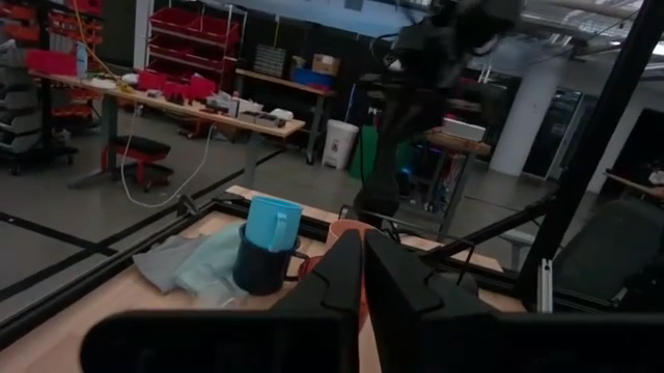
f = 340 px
**Question:** Relative to the gripper's fingertips, what are the x, y and z of the dark cup? Camera axes x right, y down, z forward; units mm.
**Answer:** (-123, 100, 417)

**Question:** what's the x/y/z offset of the light-blue mug from the fingertips in mm? camera axes: x right, y down, z forward
**Answer:** (-99, 18, 402)

